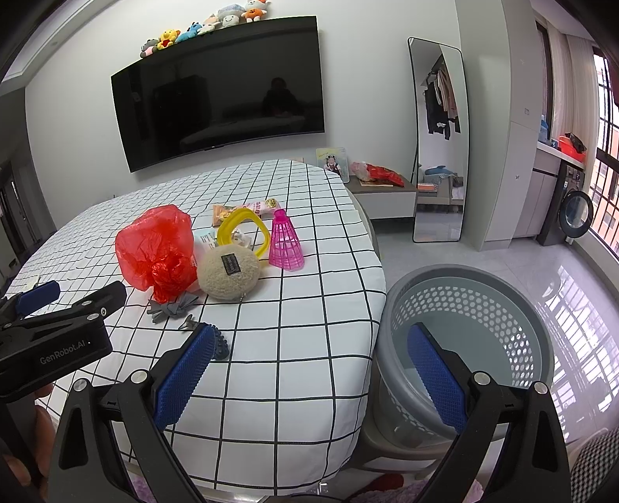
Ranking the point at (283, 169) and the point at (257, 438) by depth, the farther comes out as the point at (283, 169).
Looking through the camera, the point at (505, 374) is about 0.25 metres away.
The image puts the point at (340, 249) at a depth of 0.33 metres.
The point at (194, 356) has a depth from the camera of 0.09 metres.
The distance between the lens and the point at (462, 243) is 1.53 metres.
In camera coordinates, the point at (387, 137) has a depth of 1.40 metres.
